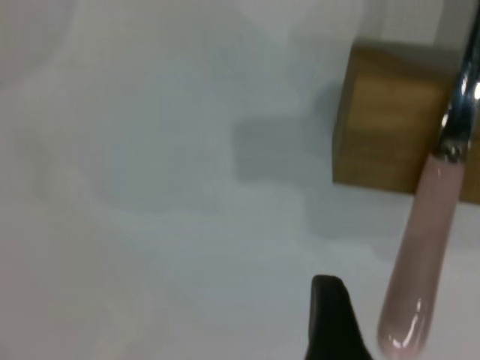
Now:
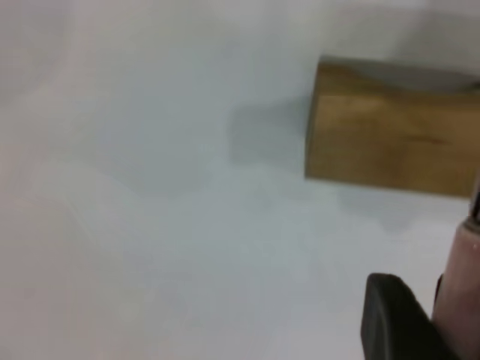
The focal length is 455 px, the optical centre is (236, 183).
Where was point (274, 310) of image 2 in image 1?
[292, 330]
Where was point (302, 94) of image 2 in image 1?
[331, 87]
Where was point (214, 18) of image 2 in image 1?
out of view
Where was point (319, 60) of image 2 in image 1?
[352, 45]
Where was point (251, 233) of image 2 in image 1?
[268, 245]
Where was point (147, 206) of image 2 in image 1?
[150, 213]
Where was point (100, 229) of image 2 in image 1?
[98, 237]
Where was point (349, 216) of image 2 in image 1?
[383, 228]
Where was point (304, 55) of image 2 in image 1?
[336, 40]
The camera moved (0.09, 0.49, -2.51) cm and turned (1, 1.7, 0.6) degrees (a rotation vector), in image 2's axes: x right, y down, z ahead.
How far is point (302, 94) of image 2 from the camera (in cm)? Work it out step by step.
In image 1: (331, 87)
Lens distortion: small
Without the rotation = (331, 87) rotated by (-1, -1.7, -0.6) degrees = (316, 95)
Shift in x = 316 − 302 = 14 px
Pixels from centre = 316 − 236 = 80 px
Depth = (focal length × move right − pixels from centre × move ahead) / shift = (455 × 0.09 − 80 × (-2.51)) / 14 = (40.95 − (-200.8)) / 14 = 241.75 / 14 = 17.3 cm
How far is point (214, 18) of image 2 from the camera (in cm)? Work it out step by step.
In image 1: out of view, so can't triangulate
Depth by eye ≈ 16.0 cm
